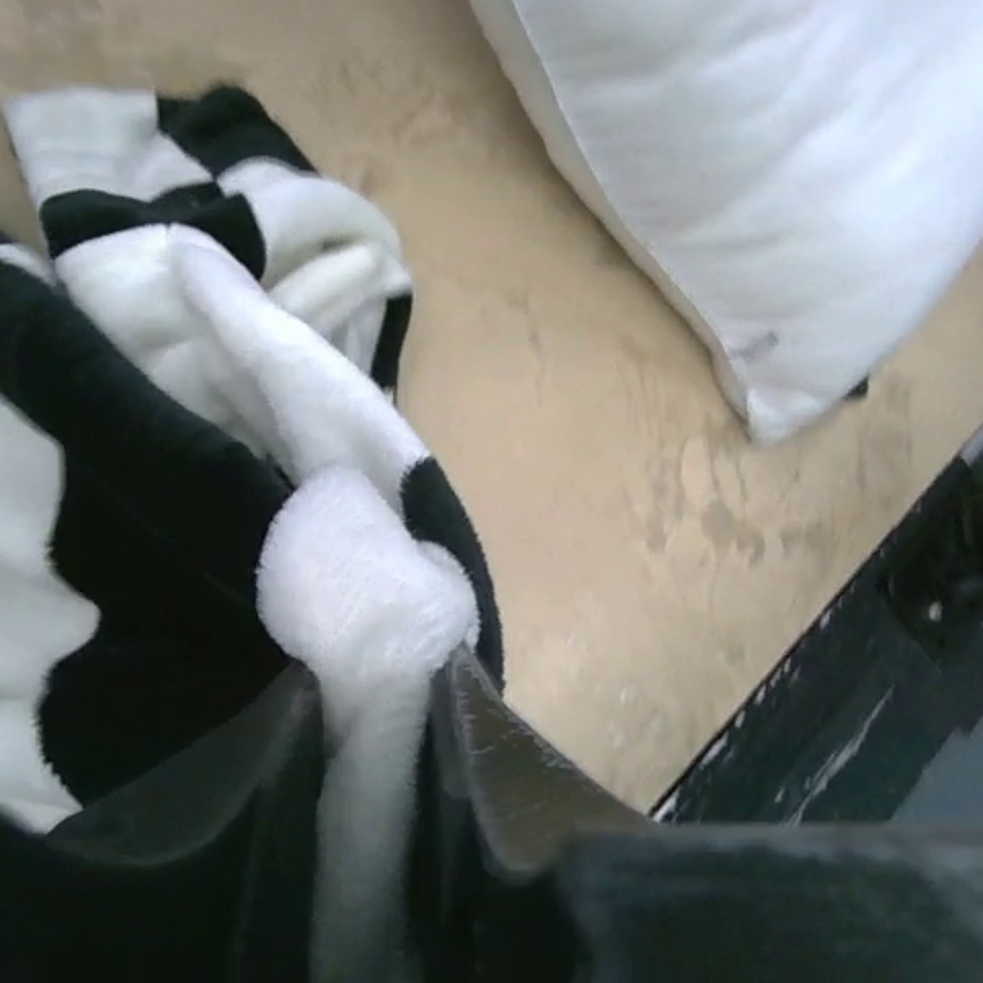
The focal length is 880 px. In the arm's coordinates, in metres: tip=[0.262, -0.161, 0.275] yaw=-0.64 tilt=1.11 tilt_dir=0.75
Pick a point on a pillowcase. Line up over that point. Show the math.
Pillowcase: at (803, 175)
Spot straight below the gripper: (388, 643)
Offset right in the image ≈ 0.231 m
Offset up in the image ≈ 0.224 m
Image right, in the arm's axes = (cos(yaw), sin(yaw)) = (cos(-0.64), sin(-0.64)) = (0.802, -0.597)
Image up, in the arm's axes = (-sin(yaw), cos(yaw)) = (0.597, 0.802)
Move = offset right × image right + offset up × image up = 0.231 × (0.802, -0.597) + 0.224 × (0.597, 0.802) = (0.319, 0.042) m
New position = tip + move = (0.262, -0.161) + (0.319, 0.042) = (0.581, -0.119) m
Length of the move = √(0.319² + 0.042²) = 0.322 m
Lined up to begin with (within 0.02 m)? 0.322 ≥ 0.02, so no
